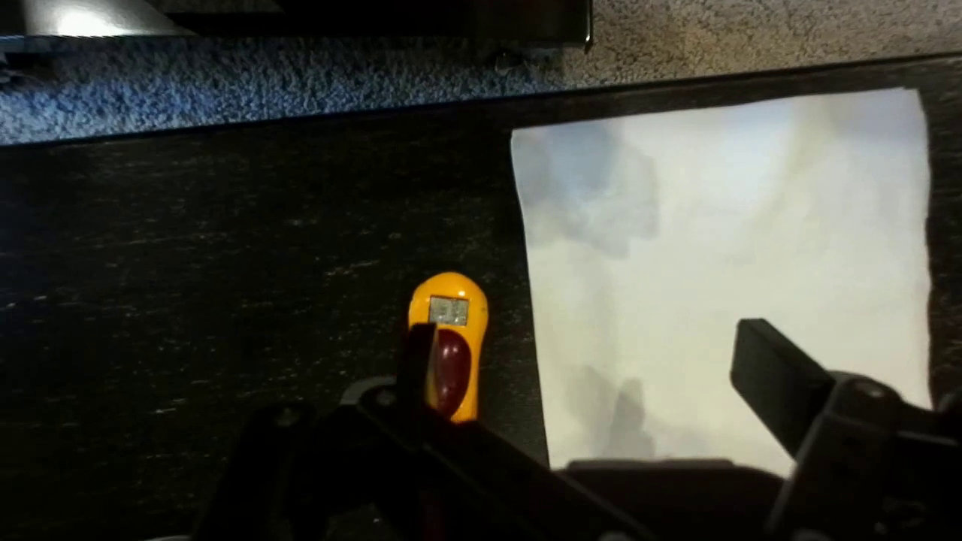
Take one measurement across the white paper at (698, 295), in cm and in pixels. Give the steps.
Physical size ≈ 16.4 cm
Edge pixels: (534, 314), (927, 270)
Size in the image = sqrt((927 - 534)^2 + (314 - 270)^2) = 395 px
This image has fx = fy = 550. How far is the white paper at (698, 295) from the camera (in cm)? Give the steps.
Depth = focal length * physical size / size in the image = 550 * 16.4 / 395 = 22.8 cm
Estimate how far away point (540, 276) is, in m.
0.22
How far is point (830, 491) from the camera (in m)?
0.08
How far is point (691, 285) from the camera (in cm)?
22.5
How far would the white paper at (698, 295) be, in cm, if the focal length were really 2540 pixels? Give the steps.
Depth = focal length * physical size / size in the image = 2540 * 16.4 / 395 = 105.5 cm
